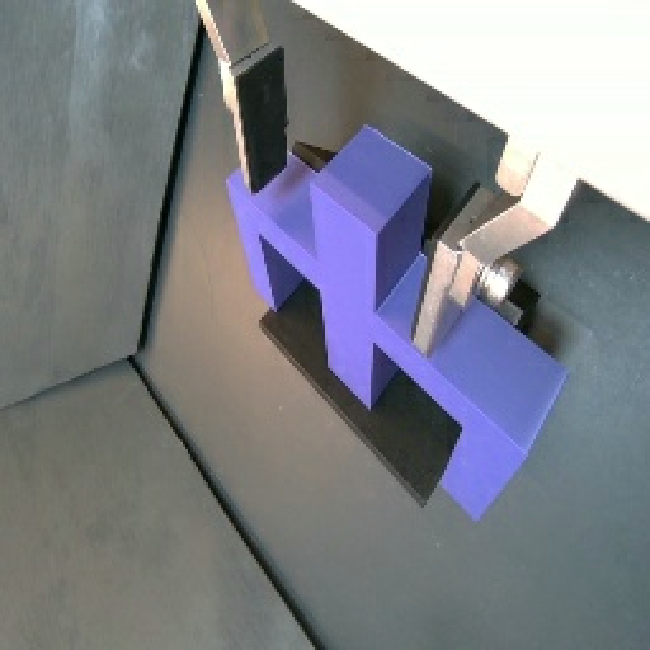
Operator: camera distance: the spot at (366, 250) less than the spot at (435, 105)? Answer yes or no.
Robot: yes
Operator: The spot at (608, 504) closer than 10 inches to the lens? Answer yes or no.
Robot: yes
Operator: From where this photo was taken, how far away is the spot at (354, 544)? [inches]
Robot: 10.3
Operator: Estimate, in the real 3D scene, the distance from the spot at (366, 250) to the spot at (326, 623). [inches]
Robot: 9.2
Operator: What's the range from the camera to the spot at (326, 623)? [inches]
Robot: 11.1
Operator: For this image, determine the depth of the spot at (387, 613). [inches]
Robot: 9.9
